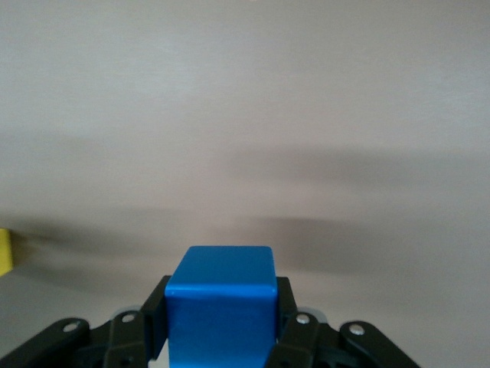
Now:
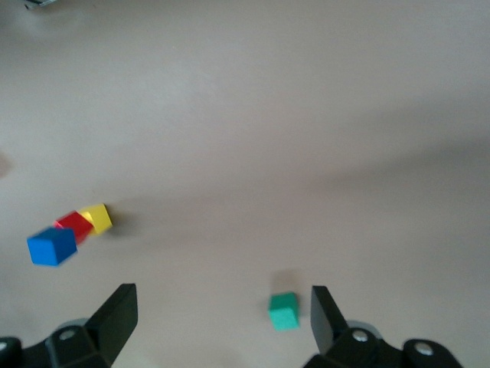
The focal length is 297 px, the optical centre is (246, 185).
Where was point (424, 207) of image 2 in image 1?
out of view
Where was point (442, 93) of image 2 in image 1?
out of view
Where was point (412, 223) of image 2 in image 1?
out of view
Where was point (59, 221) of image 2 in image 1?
out of view
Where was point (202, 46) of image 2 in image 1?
[316, 19]
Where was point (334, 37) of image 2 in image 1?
out of view
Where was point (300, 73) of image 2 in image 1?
[465, 132]
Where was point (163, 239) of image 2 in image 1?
hidden
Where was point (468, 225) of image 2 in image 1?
out of view
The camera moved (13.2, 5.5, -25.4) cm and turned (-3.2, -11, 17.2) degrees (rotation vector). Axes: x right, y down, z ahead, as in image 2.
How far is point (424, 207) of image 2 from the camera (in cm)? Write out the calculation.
In image 1: out of view, so can't triangulate
Depth by eye ≈ 50.4 cm
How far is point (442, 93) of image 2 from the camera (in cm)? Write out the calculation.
In image 1: out of view, so can't triangulate
Depth by eye ≈ 44.7 cm
